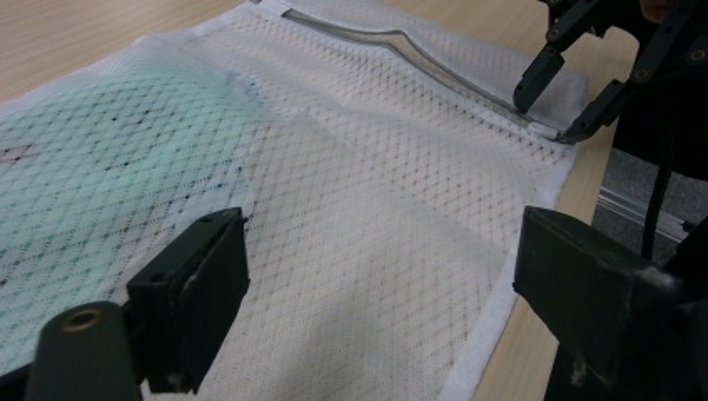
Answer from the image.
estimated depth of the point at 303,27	300 millimetres
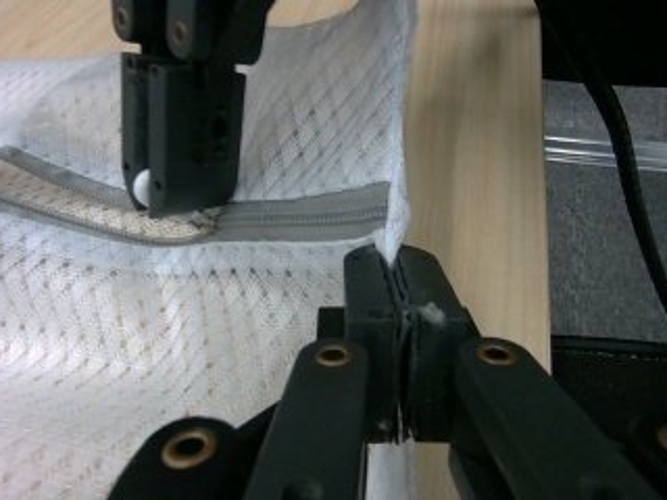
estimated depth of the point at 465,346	71 millimetres
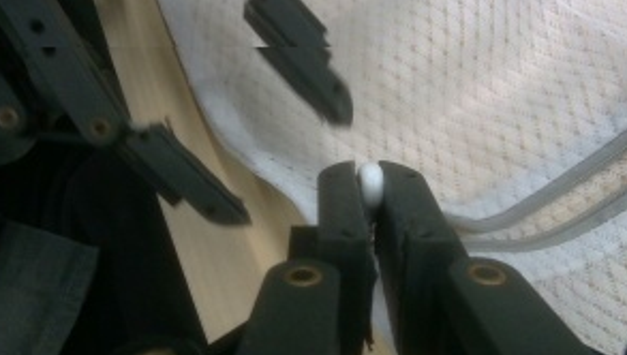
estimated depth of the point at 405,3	184 millimetres
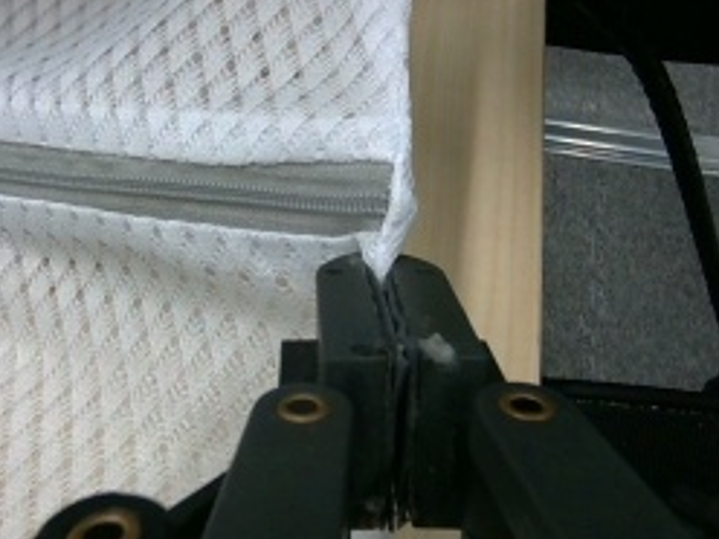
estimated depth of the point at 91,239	138 millimetres
